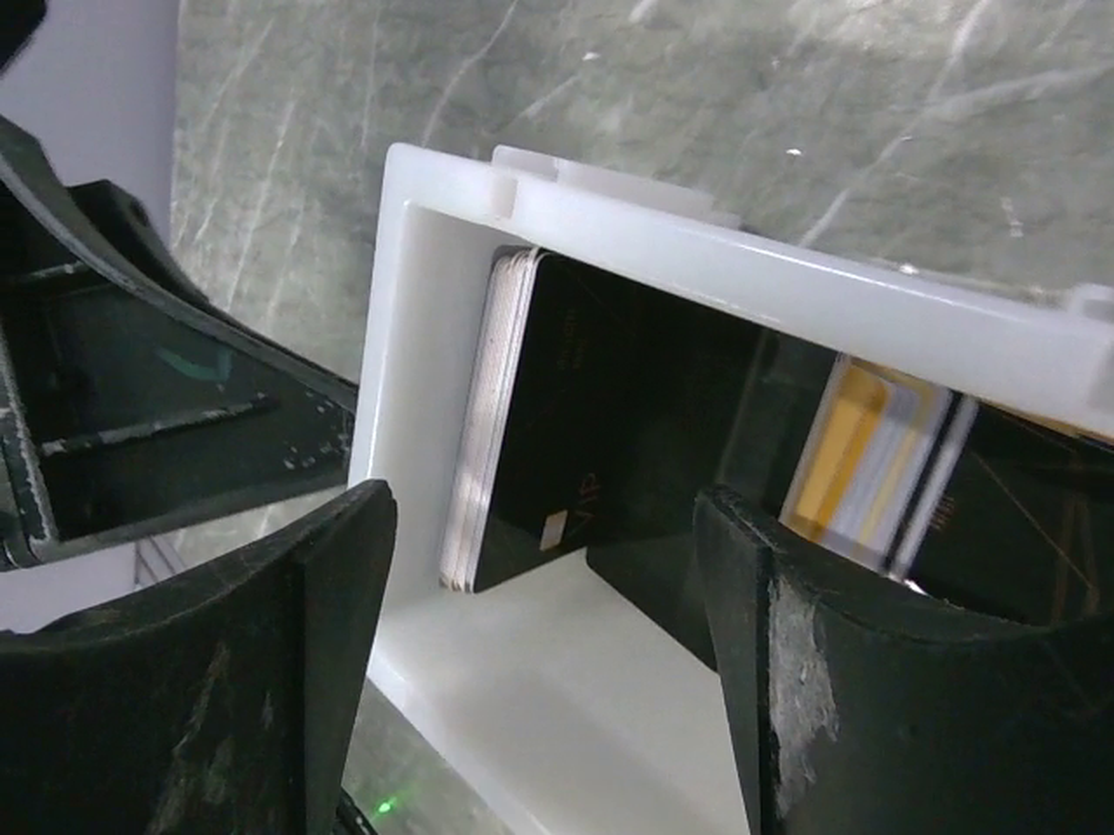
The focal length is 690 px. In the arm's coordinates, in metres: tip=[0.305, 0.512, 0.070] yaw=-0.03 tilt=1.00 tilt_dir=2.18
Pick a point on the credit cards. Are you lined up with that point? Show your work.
Credit cards: pixel (542, 409)
Spot straight below the gripper: (659, 463)
Gap right in the picture ≈ -0.012 m
Gap up in the picture ≈ 0.016 m
Picture right, in the arm's axes = (cos(yaw), sin(yaw)) = (cos(-0.03), sin(-0.03)) = (1.000, -0.030)
Picture up, in the arm's axes = (-sin(yaw), cos(yaw)) = (0.030, 1.000)
Move = gap right × picture right + gap up × picture up = -0.012 × (1.000, -0.030) + 0.016 × (0.030, 1.000) = (-0.012, 0.016) m
New position = tip + move = (0.305, 0.512) + (-0.012, 0.016) = (0.293, 0.528) m
Distance to move = √((-0.012)² + 0.016²) = 0.02000 m
Lined up (within 0.02 m)? 0.02000 ≥ 0.02, so no
